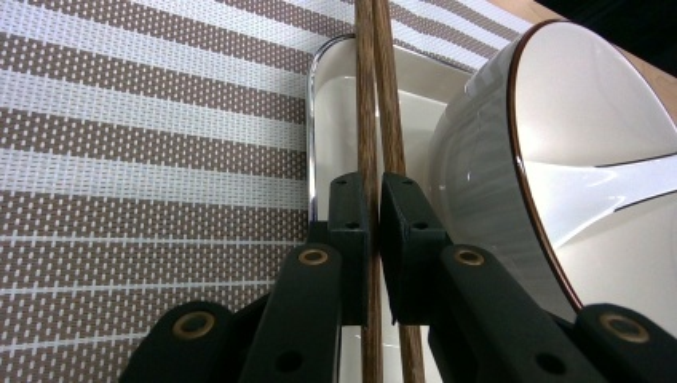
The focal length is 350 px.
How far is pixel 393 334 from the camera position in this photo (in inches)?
4.33

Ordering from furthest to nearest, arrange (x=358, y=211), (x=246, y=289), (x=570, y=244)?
(x=570, y=244) > (x=246, y=289) > (x=358, y=211)

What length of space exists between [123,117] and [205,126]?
0.076 feet

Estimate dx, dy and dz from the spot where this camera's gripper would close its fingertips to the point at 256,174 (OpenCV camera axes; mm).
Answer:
(-38, -13, 5)

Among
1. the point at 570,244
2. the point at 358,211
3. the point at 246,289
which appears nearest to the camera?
the point at 358,211

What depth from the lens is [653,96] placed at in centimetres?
13.3

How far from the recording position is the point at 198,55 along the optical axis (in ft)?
0.393

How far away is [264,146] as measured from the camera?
0.122m

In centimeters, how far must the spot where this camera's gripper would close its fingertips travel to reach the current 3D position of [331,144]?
3.5

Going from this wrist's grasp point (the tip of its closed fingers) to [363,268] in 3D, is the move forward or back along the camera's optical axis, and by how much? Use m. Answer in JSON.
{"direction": "back", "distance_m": 0.035}

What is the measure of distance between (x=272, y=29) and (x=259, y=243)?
8.5 cm

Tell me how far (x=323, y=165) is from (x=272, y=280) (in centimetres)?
4.5

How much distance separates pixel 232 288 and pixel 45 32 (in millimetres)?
92

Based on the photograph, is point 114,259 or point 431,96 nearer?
point 114,259

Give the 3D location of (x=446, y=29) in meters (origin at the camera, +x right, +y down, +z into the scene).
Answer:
(0.060, -0.091, 0.193)

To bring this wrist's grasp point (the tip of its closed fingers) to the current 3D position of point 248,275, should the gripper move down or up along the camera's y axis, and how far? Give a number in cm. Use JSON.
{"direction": "down", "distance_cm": 1.9}

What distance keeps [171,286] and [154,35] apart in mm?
81

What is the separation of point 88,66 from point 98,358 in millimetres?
82

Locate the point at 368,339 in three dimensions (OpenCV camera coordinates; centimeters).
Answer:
(0.8, 3.8, 8.9)

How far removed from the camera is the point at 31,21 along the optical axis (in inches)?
3.88

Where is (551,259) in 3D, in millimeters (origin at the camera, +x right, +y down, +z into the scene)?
(47, 15, 76)

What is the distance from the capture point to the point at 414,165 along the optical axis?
15.2 cm

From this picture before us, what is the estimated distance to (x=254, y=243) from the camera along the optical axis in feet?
0.368

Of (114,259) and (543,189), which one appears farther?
(543,189)

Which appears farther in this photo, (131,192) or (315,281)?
(131,192)

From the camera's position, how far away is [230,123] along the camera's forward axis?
4.68 inches

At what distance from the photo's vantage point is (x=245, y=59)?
0.128 m
